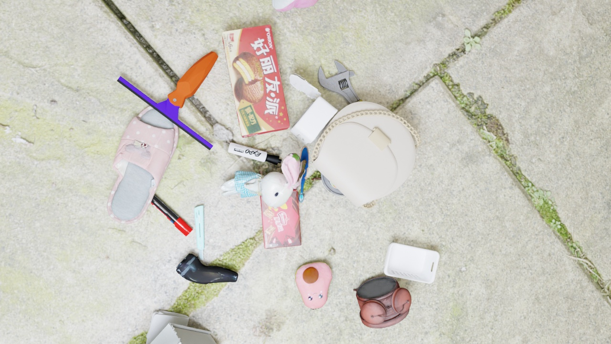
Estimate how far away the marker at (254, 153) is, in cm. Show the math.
Edges: (228, 147), (281, 161)
Physical size across the view: about 12.8 cm
Size in pixels = sqrt((281 - 228)^2 + (161 - 147)^2) = 55 px
Focal length: about 440 px
Distance from the camera = focal length * physical size / size in pixels = 440 * 12.8 / 55 = 102.4 cm
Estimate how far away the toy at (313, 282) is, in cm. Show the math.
Edges: (313, 262), (313, 309)
Physical size across the view: about 11.3 cm
Size in pixels = 309 - 262 = 47 px
Distance from the camera = focal length * physical size / size in pixels = 440 * 11.3 / 47 = 105.8 cm
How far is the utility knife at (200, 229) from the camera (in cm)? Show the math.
Edges: (199, 205), (200, 259)
Physical size across the view: about 12.7 cm
Size in pixels = sqrt((200 - 199)^2 + (259 - 205)^2) = 54 px
Distance from the camera = focal length * physical size / size in pixels = 440 * 12.7 / 54 = 103.5 cm
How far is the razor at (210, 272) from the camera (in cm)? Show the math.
Edges: (182, 260), (235, 281)
Physical size across the view: about 13.1 cm
Size in pixels = sqrt((235 - 182)^2 + (281 - 260)^2) = 57 px
Distance from the camera = focal length * physical size / size in pixels = 440 * 13.1 / 57 = 101.1 cm
